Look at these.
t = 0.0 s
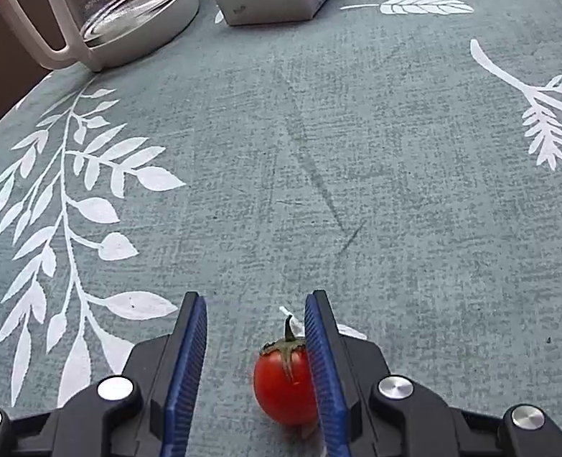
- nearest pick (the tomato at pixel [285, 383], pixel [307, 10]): The tomato at pixel [285, 383]
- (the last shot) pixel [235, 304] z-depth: 18.2 cm
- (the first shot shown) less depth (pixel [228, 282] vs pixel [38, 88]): Pixel [228, 282]
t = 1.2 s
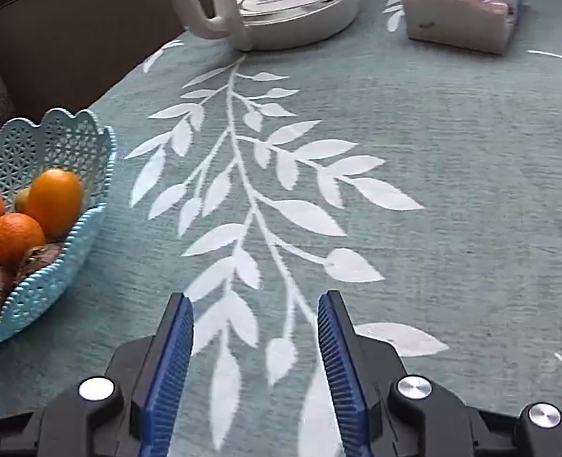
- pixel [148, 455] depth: 6.7 cm
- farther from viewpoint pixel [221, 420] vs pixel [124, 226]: Pixel [124, 226]
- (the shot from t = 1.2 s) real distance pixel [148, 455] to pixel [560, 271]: 19.0 cm
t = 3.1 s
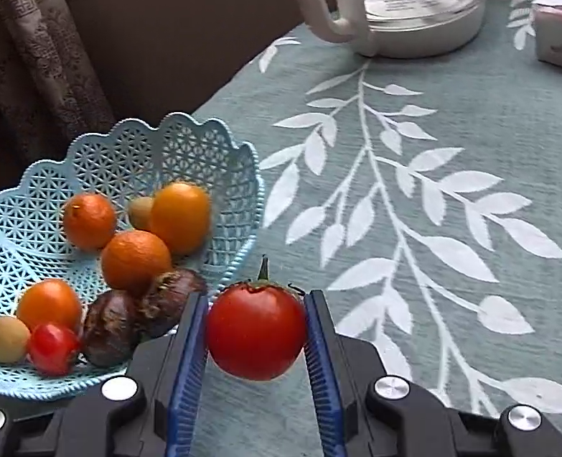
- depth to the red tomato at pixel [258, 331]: 11.4 cm
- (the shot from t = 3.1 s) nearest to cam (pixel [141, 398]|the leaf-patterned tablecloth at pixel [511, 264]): Pixel [141, 398]
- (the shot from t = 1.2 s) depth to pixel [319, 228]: 23.2 cm
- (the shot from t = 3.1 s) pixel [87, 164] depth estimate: 31.4 cm
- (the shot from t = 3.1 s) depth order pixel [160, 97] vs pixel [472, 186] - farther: Pixel [160, 97]
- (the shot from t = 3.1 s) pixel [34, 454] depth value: 6.4 cm
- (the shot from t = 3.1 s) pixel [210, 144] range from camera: 28.5 cm
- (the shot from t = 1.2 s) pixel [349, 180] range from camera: 25.1 cm
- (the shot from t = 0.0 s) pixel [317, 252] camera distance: 18.5 cm
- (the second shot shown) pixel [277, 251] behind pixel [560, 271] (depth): 5.1 cm
